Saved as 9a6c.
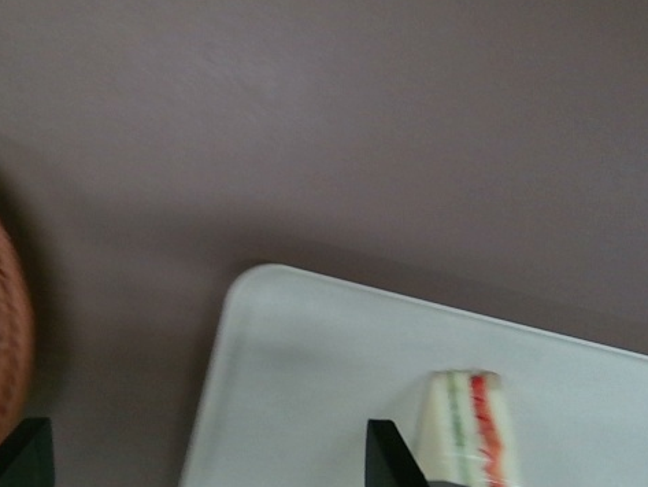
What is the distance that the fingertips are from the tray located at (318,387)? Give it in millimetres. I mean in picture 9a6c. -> 240 mm
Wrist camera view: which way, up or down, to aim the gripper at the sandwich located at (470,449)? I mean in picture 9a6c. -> down
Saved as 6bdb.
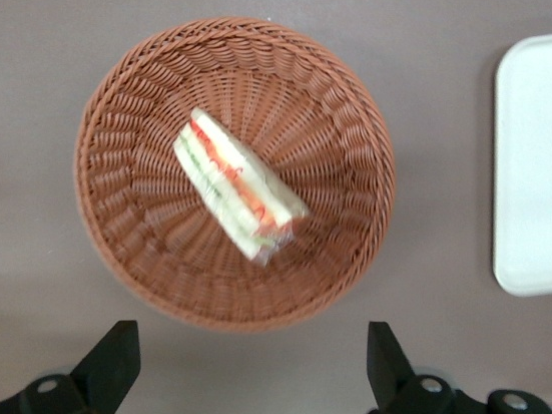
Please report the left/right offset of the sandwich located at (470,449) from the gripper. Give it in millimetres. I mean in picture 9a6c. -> 156 mm right
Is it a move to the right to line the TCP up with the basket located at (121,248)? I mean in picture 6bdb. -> no
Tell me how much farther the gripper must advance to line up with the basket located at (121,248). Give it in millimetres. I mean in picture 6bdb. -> 217 mm
